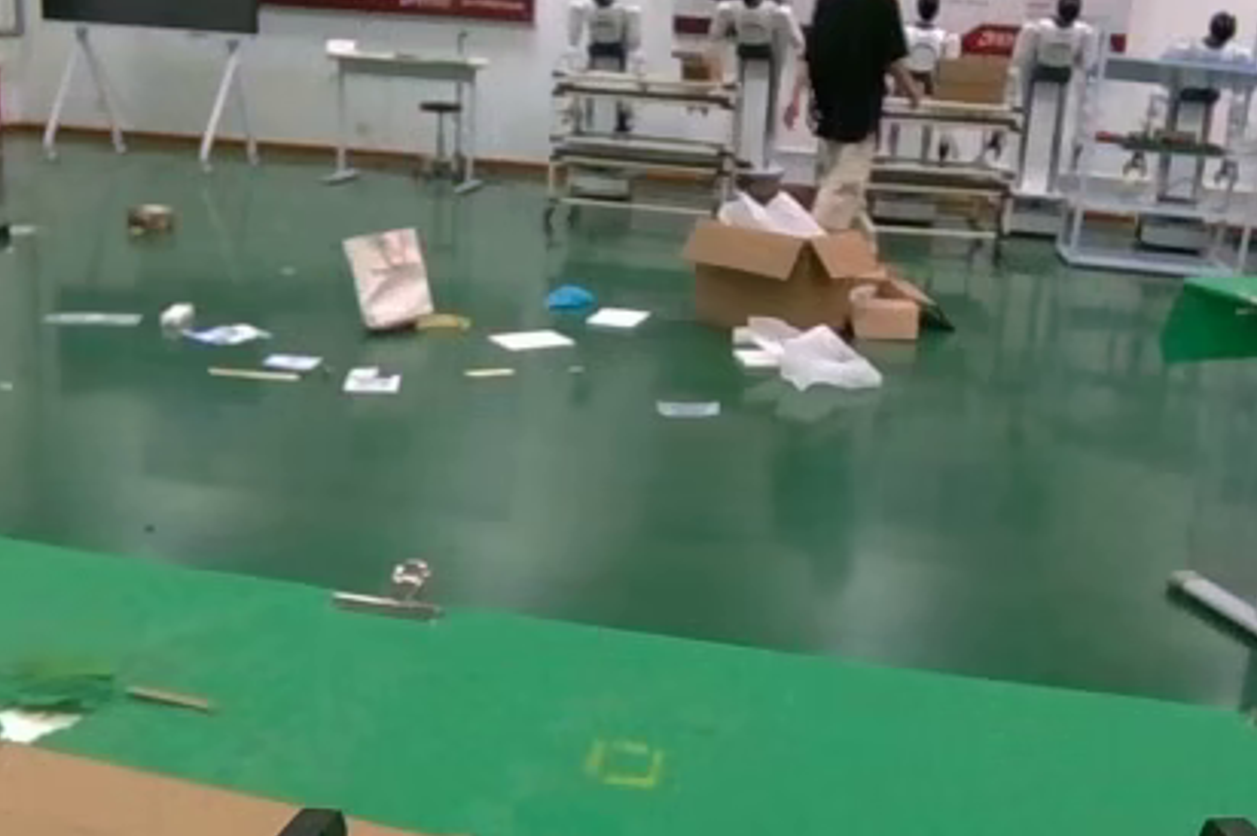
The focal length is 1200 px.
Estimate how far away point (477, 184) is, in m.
6.642
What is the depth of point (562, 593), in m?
2.472
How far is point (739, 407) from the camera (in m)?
3.600
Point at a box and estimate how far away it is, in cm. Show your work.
Pixel: (752, 273)
Endpoints: (695, 272), (853, 285)
Span in the image = √((853 − 695)² + (285 − 272)²) = 159 px
True span ≈ 57.6 cm
Distance = focal length × true span ÷ span in the image = 1200 × 57.6 ÷ 159 = 434.7 cm
